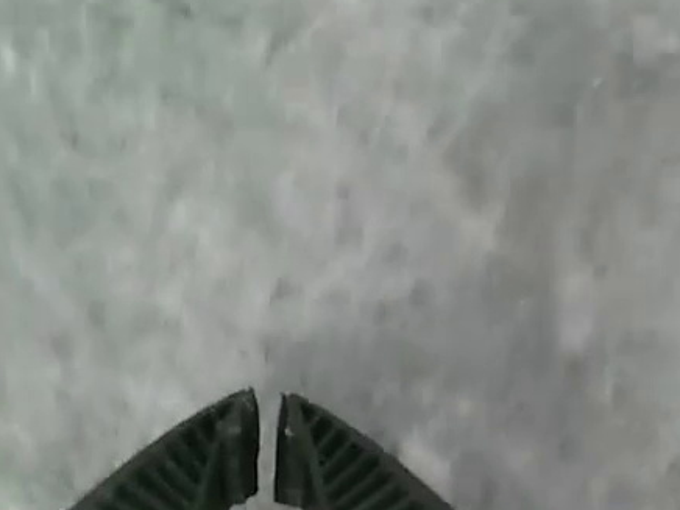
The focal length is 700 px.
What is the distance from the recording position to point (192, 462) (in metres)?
0.109

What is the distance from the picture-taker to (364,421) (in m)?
0.158

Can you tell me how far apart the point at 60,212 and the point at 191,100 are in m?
0.037

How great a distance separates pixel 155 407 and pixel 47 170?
2.13 inches

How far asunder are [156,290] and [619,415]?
0.115 metres

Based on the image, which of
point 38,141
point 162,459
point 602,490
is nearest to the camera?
point 162,459

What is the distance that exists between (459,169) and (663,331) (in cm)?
6.6

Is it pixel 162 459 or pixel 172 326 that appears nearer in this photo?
pixel 162 459

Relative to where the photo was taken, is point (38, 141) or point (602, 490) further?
point (602, 490)

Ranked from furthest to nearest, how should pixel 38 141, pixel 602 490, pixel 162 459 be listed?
pixel 602 490 > pixel 38 141 > pixel 162 459

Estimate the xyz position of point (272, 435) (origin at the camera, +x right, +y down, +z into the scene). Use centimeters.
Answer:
(-1.5, 4.0, 15.3)

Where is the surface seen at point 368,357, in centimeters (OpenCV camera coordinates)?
(0.7, 2.4, 15.9)

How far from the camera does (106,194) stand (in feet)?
0.486

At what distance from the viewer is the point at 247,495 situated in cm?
11.8

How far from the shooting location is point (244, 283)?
0.154 metres

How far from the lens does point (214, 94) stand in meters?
0.155

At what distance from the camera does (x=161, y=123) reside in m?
0.152

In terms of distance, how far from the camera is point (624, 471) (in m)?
0.172

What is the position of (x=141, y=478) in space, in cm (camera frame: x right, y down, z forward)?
(-3.0, 3.3, 10.2)

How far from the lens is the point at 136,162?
15.0cm

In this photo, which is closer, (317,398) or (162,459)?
(162,459)

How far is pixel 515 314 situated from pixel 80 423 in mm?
101

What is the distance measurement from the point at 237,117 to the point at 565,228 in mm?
82
